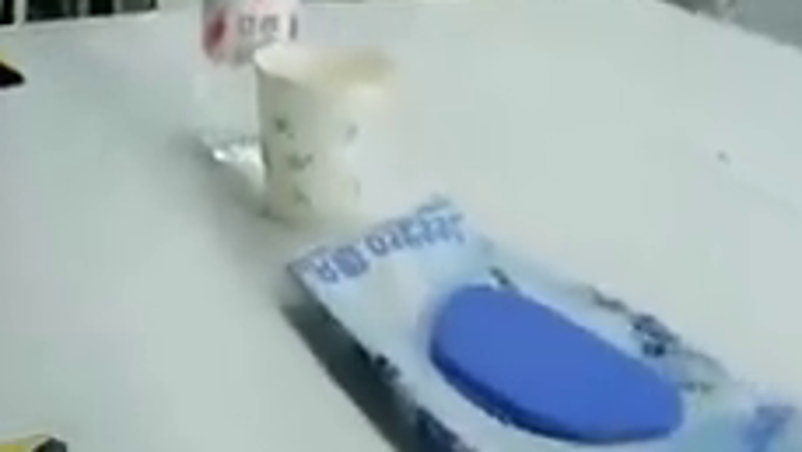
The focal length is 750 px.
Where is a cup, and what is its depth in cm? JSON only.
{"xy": [327, 92], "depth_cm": 35.3}
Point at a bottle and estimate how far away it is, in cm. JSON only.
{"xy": [250, 12], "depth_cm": 39.6}
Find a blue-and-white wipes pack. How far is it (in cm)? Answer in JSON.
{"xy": [558, 404], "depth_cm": 25.2}
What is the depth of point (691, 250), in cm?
42.2
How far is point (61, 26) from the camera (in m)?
0.633
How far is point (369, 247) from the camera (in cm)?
32.5
